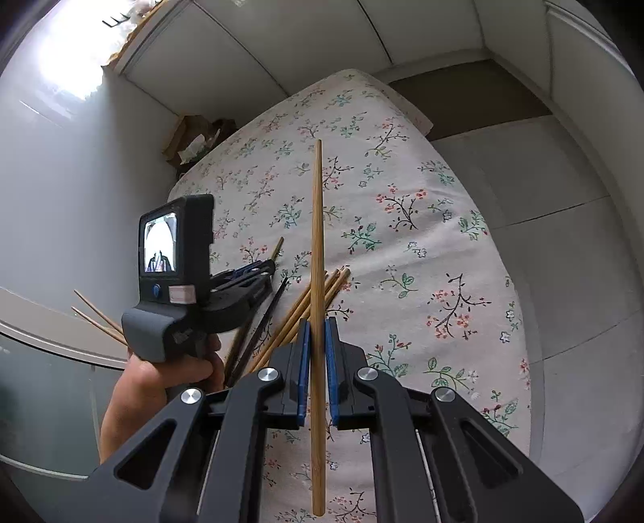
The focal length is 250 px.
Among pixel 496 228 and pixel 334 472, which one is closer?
pixel 334 472

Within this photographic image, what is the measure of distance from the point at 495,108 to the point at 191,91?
3.454ft

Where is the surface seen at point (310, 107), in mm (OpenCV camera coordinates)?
(-12, -279, 371)

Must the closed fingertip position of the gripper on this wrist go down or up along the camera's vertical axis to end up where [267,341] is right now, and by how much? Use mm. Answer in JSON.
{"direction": "down", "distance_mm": 48}

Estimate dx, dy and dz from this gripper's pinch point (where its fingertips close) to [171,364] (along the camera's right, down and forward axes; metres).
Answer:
(-0.100, 0.029, 0.008)

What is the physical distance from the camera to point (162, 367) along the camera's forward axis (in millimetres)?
133

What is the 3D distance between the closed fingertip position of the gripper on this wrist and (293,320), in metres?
0.129

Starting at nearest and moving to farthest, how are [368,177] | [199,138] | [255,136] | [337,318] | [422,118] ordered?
1. [337,318]
2. [368,177]
3. [255,136]
4. [422,118]
5. [199,138]

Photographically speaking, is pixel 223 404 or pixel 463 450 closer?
pixel 463 450

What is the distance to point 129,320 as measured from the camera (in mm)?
141

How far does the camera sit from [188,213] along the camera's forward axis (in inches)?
5.92

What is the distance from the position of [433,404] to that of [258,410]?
0.053 metres

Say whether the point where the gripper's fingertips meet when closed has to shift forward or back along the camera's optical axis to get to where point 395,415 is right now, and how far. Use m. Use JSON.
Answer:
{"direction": "back", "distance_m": 0.071}

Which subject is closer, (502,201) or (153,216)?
(153,216)

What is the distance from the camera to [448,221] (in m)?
0.206

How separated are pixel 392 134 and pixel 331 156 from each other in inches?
3.41

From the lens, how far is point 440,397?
2.51 inches

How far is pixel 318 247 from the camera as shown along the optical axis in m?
0.135

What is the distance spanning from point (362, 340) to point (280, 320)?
99mm

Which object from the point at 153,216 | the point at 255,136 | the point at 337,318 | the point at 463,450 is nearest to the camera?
the point at 463,450

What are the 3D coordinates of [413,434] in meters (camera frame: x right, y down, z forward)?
(0.024, 0.043, 0.049)

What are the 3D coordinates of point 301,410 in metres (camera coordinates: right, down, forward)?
(-0.005, 0.044, 0.066)

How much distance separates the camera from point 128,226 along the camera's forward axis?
55.7 centimetres

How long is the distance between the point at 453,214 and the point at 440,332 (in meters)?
0.109

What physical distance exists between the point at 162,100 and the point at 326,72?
25.59 inches

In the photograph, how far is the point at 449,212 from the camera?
8.17 inches

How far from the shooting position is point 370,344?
0.681 ft
